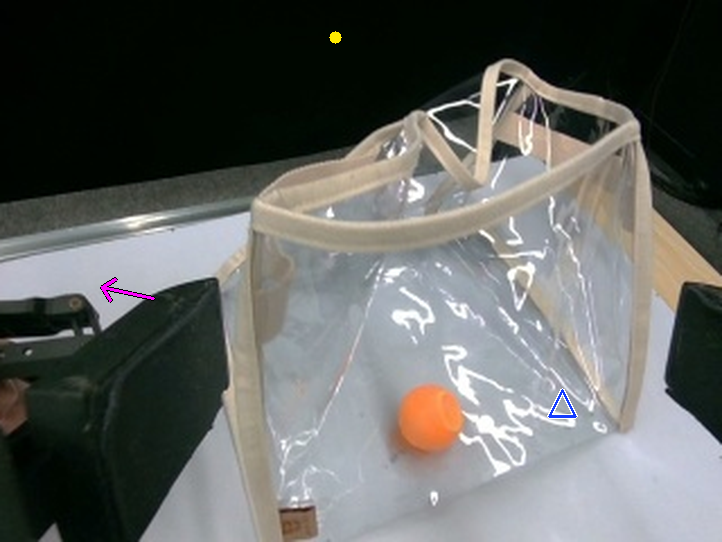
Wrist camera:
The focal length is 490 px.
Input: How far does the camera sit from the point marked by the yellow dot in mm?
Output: about 1177 mm
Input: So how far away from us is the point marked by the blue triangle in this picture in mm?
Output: about 337 mm
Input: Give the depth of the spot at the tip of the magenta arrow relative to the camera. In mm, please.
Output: about 397 mm
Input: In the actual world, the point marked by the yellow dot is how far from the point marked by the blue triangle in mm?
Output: about 1083 mm
